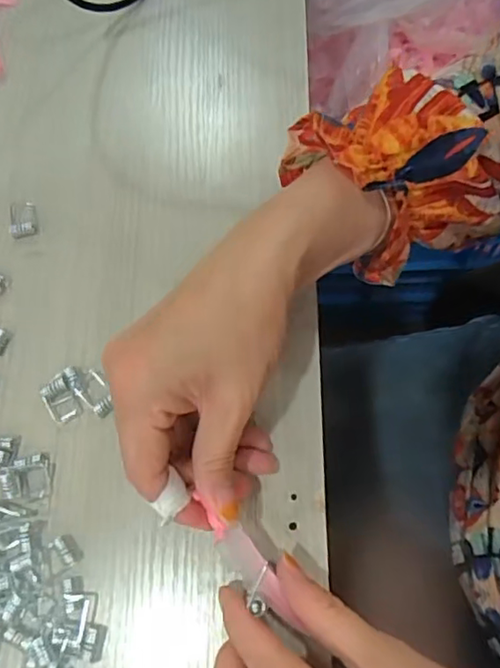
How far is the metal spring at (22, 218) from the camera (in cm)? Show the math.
Opposite edges: (23, 202), (23, 238)
True size ≈ 2.1 cm
Size in pixels = 238 - 202 = 36 px
Focal length ≈ 580 px
Distance = focal length · true size / size in pixels = 580 · 2.1 / 36 = 33.8 cm
